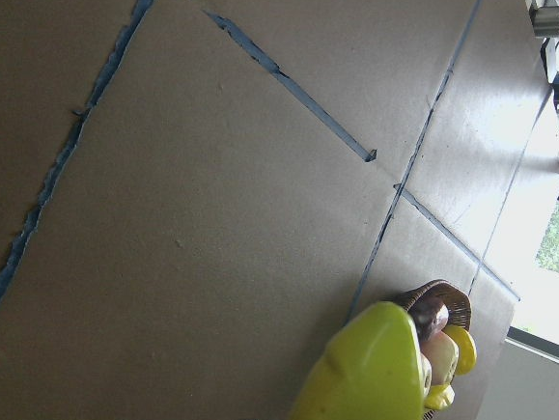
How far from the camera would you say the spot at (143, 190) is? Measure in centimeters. roughly 31.9 centimeters
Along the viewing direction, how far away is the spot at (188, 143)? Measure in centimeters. roughly 33.6 centimeters
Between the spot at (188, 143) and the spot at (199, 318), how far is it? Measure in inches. roughly 5.9 inches
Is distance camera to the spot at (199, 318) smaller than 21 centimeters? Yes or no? no
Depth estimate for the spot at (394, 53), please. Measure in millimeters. roughly 497 millimeters
